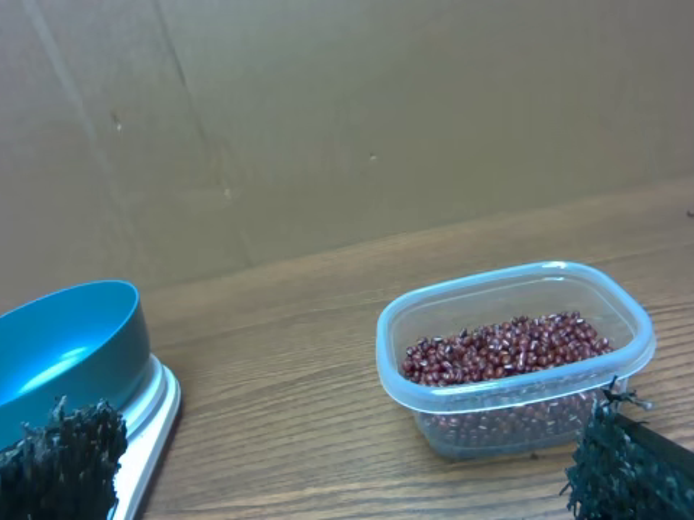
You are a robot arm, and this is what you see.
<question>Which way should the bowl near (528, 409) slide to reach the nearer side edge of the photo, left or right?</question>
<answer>right</answer>
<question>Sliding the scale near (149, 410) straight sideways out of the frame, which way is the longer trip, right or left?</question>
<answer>right</answer>
